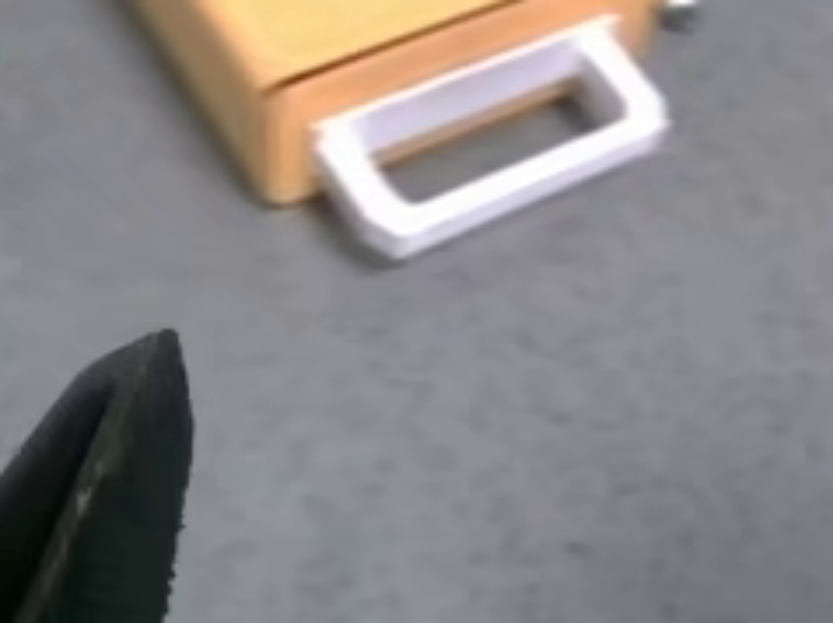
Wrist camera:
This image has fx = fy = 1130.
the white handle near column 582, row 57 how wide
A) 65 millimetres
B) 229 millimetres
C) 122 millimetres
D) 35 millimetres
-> A)
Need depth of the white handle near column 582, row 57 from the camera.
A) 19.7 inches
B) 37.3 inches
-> A)
